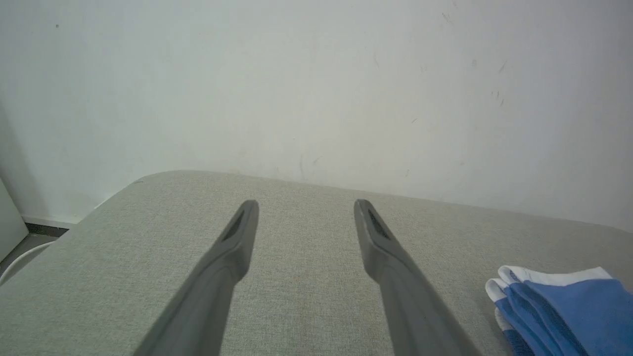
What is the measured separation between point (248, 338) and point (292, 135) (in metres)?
0.426

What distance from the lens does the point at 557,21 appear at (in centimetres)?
44.2

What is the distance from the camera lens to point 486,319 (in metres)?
0.227

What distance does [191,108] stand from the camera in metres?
0.532

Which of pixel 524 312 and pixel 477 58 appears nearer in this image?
pixel 524 312

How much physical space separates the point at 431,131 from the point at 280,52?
36.7 cm

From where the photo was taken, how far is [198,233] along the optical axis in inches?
11.44

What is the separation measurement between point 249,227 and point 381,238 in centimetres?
4.8

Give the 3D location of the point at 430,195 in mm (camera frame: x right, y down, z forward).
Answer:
(301, 58, 627)

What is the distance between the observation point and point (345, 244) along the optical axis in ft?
0.978

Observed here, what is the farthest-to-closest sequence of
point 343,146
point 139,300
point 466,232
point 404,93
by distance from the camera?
point 343,146
point 404,93
point 466,232
point 139,300

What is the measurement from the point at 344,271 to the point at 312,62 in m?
0.397

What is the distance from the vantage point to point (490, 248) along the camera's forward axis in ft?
1.085

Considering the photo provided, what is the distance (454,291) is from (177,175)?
449mm

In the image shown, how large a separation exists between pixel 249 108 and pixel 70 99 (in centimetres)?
39.9

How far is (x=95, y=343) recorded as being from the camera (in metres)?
0.177

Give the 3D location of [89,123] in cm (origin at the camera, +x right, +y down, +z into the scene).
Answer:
(-51.4, -11.3, 54.9)

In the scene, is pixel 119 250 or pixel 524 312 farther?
pixel 119 250

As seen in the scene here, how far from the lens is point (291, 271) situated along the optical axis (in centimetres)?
25.2

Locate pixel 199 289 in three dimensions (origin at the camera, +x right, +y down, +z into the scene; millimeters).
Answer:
(-31, 31, 66)

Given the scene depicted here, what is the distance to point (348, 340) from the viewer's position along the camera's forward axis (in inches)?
7.76

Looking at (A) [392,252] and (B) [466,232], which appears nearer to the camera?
(A) [392,252]

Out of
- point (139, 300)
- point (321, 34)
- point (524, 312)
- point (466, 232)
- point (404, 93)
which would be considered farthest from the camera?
point (404, 93)
